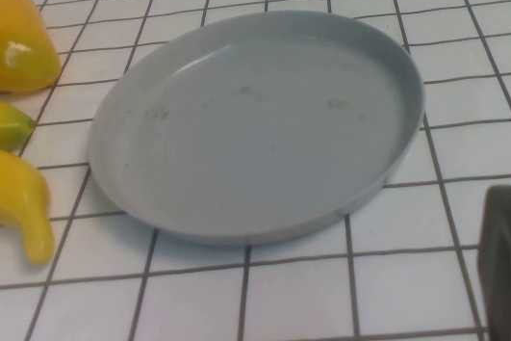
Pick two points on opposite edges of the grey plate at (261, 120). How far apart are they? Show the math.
Real span: about 19.7 cm
Opposite edges: (87, 153), (424, 105)
Span in pixels = sqrt((424 - 87)^2 + (153 - 105)^2) = 340 px
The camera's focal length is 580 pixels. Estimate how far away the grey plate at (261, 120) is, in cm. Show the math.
Depth = focal length * real span / span in pixels = 580 * 19.7 / 340 = 33.6 cm
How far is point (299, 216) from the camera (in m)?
0.306
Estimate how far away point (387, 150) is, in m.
0.333
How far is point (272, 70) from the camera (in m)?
0.406
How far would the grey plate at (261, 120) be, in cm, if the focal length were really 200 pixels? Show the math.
Depth = focal length * real span / span in pixels = 200 * 19.7 / 340 = 11.6 cm
